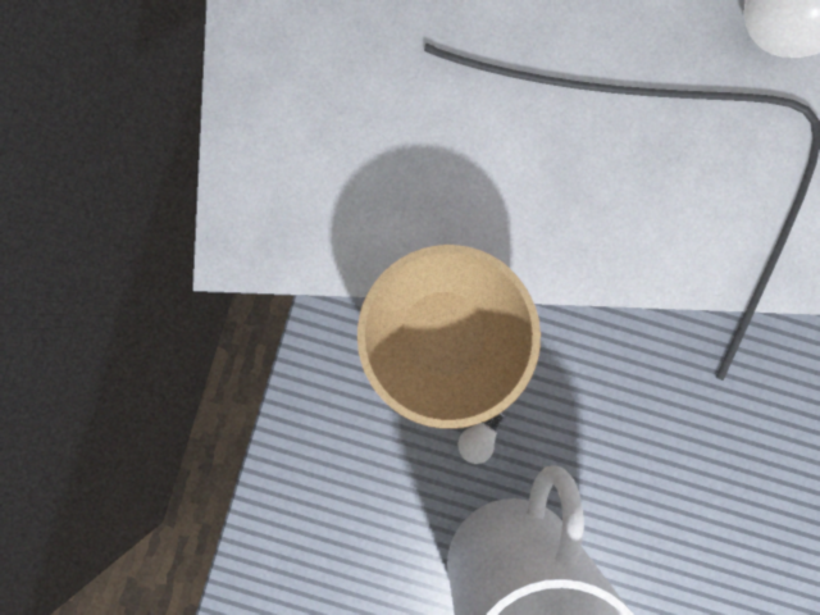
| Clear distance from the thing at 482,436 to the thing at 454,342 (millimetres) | 15 |
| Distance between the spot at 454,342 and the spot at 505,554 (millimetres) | 127 |
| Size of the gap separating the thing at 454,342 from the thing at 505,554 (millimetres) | 42 |
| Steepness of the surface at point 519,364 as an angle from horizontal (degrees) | 80 |
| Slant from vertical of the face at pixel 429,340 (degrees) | 90 |
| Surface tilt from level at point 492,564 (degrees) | 90 |
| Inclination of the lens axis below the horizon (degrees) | 89 |
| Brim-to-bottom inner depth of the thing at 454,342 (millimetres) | 48 |
